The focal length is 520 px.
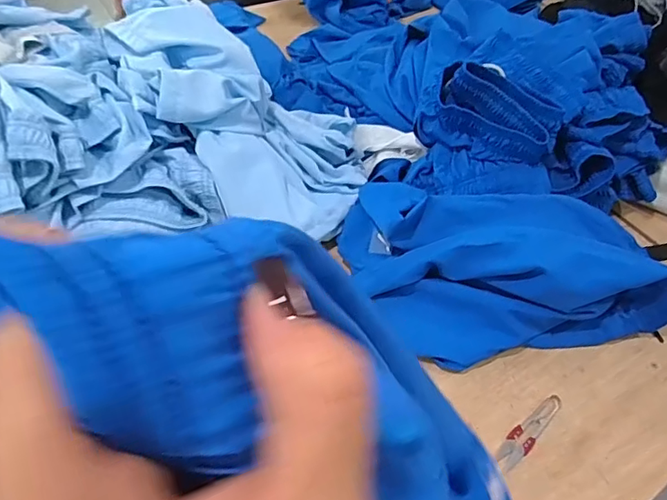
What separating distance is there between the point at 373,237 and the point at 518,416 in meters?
0.274

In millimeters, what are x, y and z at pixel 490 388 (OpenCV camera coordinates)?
(179, 158, 576)

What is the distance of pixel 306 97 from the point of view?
903mm

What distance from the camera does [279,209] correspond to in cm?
68.8

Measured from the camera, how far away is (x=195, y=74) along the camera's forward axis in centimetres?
66.6

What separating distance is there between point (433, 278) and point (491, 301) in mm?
75

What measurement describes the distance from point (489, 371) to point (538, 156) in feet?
0.891

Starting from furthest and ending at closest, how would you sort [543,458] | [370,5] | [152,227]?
[370,5]
[152,227]
[543,458]

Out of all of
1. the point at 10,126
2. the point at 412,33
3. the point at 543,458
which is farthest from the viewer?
the point at 412,33

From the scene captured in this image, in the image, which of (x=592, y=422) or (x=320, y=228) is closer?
(x=592, y=422)

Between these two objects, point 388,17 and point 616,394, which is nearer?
point 616,394

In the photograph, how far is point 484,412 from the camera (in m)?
0.557

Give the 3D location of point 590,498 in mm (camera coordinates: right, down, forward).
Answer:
(252, 245, 484)

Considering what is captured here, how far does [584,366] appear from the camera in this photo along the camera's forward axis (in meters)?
0.576

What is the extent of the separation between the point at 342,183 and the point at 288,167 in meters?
0.078

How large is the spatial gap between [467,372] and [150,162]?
1.511ft

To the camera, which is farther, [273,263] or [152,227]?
[152,227]

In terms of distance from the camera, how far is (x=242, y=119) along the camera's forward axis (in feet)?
2.324

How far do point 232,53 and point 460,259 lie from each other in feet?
1.279

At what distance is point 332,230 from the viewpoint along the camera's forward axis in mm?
710

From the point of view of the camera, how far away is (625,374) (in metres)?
0.564

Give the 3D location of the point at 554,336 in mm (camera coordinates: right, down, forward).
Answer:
(265, 105, 591)

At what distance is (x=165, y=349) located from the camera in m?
0.105
